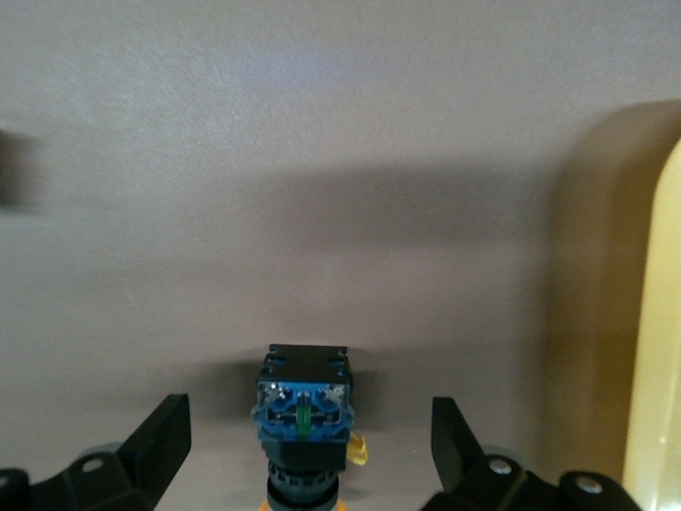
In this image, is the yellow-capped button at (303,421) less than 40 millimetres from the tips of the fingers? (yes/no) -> yes
